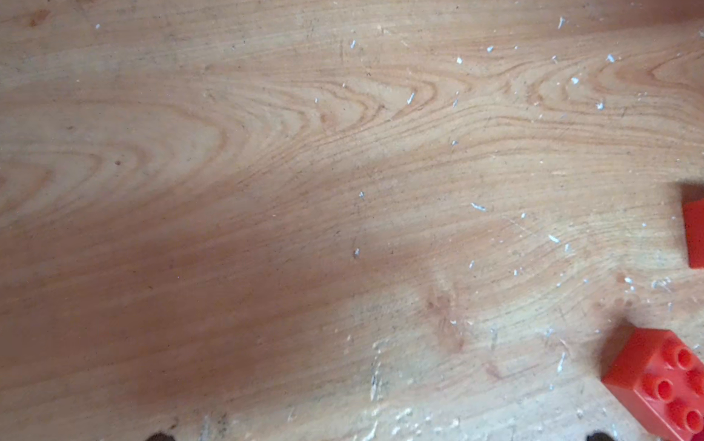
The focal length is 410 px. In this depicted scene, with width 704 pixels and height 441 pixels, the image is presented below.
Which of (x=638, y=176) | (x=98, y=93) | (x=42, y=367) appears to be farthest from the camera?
(x=638, y=176)

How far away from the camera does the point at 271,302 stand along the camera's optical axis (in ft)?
0.55

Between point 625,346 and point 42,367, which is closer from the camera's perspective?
point 42,367

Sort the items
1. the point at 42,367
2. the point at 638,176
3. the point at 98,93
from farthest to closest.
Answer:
the point at 638,176 → the point at 98,93 → the point at 42,367

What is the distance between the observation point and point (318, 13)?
196 millimetres

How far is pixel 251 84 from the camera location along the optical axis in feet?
0.61

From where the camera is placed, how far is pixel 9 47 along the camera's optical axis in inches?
6.97

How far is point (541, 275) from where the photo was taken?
18.3 centimetres

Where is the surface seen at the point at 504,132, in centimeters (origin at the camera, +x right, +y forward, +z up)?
(7.5, 19.5, 4.0)

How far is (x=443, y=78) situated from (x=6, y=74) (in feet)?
0.61

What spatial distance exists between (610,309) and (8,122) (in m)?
0.27

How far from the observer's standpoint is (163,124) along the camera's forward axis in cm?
17.7

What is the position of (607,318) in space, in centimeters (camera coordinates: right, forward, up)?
(12.0, 18.3, -4.3)

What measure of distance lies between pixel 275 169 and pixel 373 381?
0.09 m

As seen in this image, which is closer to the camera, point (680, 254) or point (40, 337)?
point (40, 337)

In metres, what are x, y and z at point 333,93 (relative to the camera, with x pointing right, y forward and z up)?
(-0.008, 0.189, 0.055)

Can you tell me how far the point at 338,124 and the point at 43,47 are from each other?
0.13 metres

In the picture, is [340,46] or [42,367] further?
[340,46]

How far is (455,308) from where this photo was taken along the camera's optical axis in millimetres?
176

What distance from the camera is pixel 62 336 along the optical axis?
0.16m

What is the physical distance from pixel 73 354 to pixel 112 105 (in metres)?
0.09

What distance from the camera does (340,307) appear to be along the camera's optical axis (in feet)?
0.56

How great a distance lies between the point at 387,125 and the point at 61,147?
0.443 feet
